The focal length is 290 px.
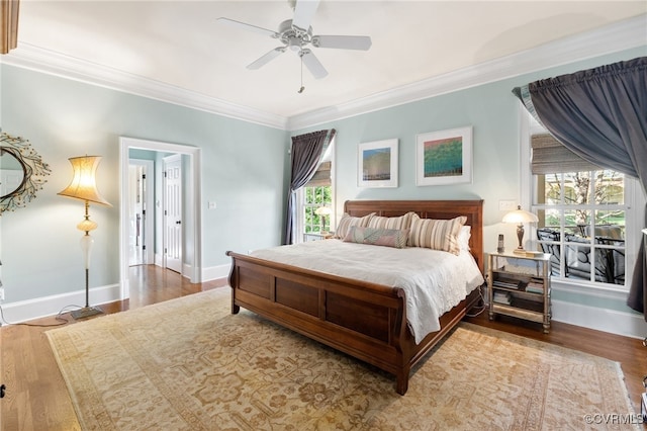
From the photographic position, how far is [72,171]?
3.49 meters

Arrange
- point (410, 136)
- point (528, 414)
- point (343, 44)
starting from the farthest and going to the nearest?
point (410, 136) > point (343, 44) > point (528, 414)

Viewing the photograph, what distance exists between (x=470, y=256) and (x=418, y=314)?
1.73 meters

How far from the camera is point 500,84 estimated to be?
3488 mm

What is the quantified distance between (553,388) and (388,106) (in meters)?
3.81

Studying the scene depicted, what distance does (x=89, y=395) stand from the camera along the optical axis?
195cm

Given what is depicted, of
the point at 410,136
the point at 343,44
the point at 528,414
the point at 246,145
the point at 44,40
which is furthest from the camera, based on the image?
the point at 246,145

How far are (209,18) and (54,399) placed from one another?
3.16 m

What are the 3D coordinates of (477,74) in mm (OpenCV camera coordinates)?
(1891, -1730, 3600)

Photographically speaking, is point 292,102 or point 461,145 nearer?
point 461,145

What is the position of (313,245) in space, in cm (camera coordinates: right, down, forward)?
(-12, 37, 365)

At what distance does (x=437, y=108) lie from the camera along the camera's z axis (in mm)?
4008

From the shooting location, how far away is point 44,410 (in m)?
1.82

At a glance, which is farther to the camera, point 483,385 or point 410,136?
point 410,136

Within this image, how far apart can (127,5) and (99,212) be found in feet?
8.00

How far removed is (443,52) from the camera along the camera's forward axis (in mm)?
3230

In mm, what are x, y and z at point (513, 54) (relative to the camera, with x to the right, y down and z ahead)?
(2117, -1801, 3277)

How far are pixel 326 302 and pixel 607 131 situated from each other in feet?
10.1

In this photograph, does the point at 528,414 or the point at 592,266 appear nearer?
the point at 528,414

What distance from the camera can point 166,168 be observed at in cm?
566

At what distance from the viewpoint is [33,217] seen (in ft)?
10.7

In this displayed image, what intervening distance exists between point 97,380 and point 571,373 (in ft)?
11.4

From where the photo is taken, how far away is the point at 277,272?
2846mm
